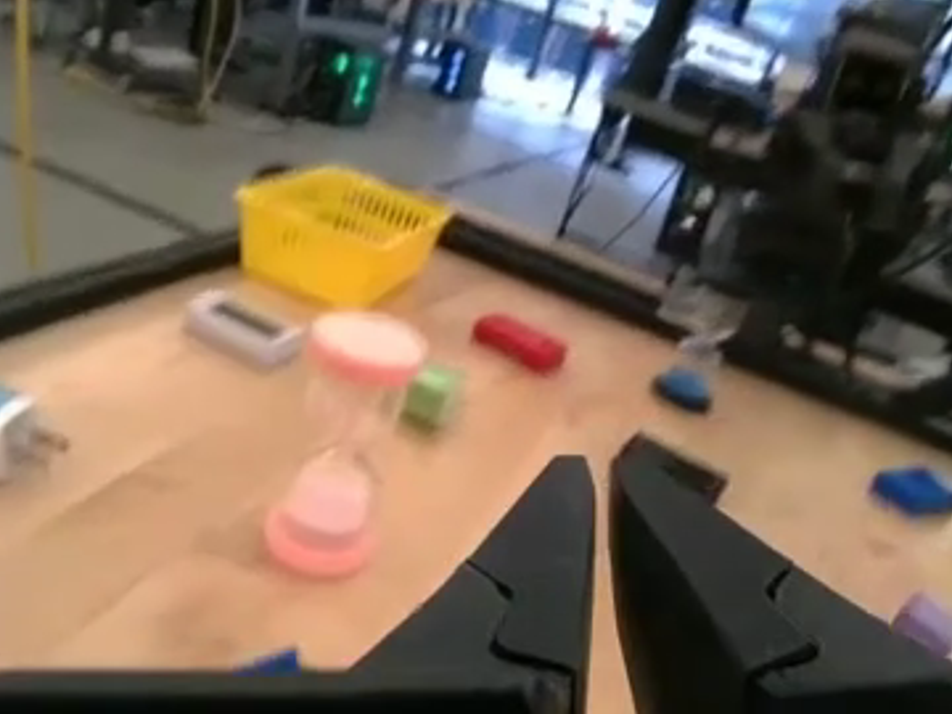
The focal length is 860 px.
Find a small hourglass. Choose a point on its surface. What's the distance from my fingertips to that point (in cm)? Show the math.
Where the fingertips would meet: at (594, 488), depth ≈ 11.0 cm
Small hourglass: at (363, 345), depth ≈ 31.7 cm
Forward = object depth - fingertip depth = 31.7 - 11.0 = 20.7 cm
Right of the fingertips ≈ -6.6 cm
Down from the fingertips ≈ -1.6 cm
Total distance = √(forward² + right² + down²) = √(20.7² + (-6.6)² + (-1.6)²) = 21.8 cm
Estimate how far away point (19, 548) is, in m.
0.309
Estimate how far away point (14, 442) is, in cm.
33.3
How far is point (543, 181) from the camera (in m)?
4.446
